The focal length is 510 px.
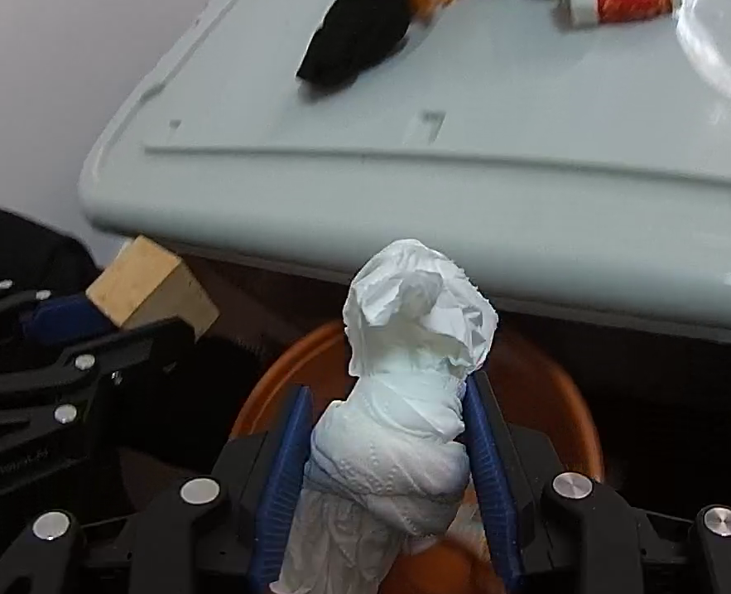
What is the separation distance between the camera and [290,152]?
0.31 m

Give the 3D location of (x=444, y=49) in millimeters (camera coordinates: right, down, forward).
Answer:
(51, -164, 308)

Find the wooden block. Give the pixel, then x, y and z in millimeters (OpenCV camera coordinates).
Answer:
(152, 284), at (-78, -4, 176)

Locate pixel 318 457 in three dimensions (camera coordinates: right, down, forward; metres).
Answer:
(-0.010, 0.035, 0.106)

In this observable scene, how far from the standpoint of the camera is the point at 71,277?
11.35 inches

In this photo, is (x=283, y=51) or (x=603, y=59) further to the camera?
(x=283, y=51)

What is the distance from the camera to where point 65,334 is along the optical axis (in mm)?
186

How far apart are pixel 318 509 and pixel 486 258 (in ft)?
0.48

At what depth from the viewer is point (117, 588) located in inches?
2.62

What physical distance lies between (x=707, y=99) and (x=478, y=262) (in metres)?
0.16

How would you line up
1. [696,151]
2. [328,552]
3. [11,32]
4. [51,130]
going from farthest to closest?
[51,130] > [11,32] > [696,151] > [328,552]

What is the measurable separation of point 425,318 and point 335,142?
0.20 m

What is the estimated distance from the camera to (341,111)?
31.1 cm

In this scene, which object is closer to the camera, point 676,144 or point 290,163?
point 676,144

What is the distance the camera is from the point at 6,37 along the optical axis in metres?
0.49

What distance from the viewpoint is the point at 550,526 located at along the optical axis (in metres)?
0.07

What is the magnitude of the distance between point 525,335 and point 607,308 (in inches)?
3.61

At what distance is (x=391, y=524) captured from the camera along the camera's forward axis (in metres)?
0.10
